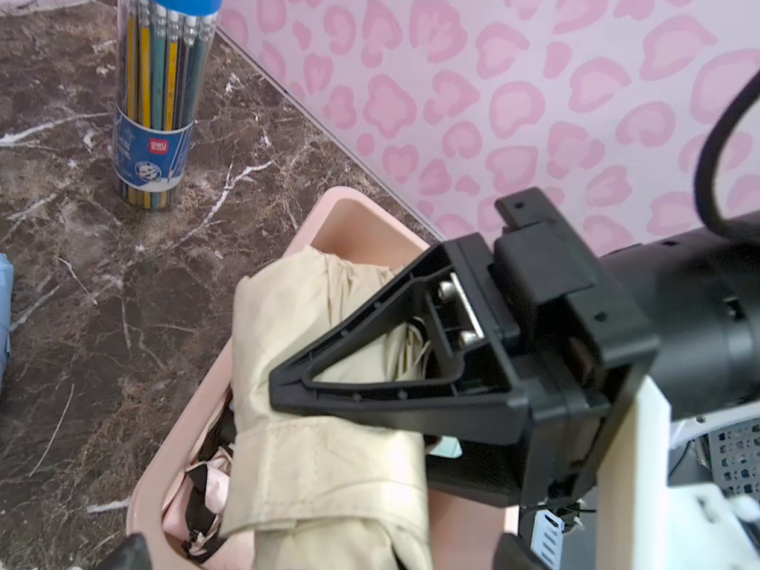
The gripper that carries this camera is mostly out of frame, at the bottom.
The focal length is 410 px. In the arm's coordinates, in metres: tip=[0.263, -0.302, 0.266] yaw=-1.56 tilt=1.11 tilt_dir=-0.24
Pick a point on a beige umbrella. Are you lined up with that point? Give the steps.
Beige umbrella: pixel (320, 464)
Spot straight below the gripper: (299, 559)
Gap right in the picture ≈ 0.006 m
Gap up in the picture ≈ 0.024 m
Picture right, in the arm's axes = (cos(yaw), sin(yaw)) = (cos(-1.56), sin(-1.56)) = (0.011, -1.000)
Picture up, in the arm's axes = (-sin(yaw), cos(yaw)) = (1.000, 0.011)
Move = gap right × picture right + gap up × picture up = 0.006 × (0.011, -1.000) + 0.024 × (1.000, 0.011) = (0.024, -0.006) m
Target = tip + move = (0.263, -0.302) + (0.024, -0.006) = (0.287, -0.308) m
Distance to move = √(0.024² + (-0.006)²) = 0.025 m
Lined up (within 0.02 m)? 0.025 ≥ 0.02, so no
